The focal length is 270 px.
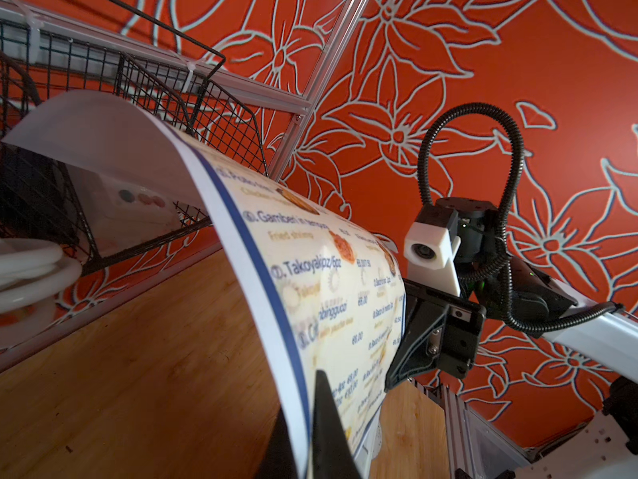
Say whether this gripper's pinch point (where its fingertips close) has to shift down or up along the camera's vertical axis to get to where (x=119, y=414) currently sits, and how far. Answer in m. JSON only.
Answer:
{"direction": "down", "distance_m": 0.178}

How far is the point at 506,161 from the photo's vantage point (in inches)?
23.30

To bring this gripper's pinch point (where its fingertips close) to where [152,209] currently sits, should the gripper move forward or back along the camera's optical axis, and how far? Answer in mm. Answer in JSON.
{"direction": "forward", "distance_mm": 132}

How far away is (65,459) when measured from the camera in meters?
0.313

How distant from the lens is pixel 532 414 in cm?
74.4

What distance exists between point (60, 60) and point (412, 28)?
627 millimetres

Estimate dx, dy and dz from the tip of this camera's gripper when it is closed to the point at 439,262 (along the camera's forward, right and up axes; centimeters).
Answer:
(14.8, 11.1, 2.9)

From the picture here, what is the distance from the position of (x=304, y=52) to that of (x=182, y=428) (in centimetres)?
67.3

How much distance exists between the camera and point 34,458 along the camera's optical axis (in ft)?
0.987

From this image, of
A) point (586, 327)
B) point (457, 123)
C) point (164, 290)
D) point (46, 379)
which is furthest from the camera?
point (457, 123)

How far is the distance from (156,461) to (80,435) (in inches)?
3.81

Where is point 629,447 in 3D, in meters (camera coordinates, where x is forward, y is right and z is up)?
(0.382, 0.419, -0.263)

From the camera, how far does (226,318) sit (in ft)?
1.880

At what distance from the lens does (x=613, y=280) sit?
1.951 ft

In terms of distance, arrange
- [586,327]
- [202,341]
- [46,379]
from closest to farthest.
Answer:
[586,327] < [46,379] < [202,341]

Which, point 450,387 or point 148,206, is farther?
point 450,387

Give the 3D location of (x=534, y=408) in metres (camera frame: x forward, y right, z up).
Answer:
(0.737, 0.569, -0.417)

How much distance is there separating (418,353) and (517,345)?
0.608 metres

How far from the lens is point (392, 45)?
597 millimetres

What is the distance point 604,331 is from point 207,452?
0.527 m

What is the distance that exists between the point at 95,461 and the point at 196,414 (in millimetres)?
123

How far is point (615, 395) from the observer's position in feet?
1.173

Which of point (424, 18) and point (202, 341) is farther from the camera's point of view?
point (424, 18)

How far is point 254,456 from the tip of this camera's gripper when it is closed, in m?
0.429

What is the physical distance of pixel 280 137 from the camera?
2.292 ft

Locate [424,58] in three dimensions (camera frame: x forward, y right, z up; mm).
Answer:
(585, 231, 371)

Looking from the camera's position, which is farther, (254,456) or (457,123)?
(457,123)
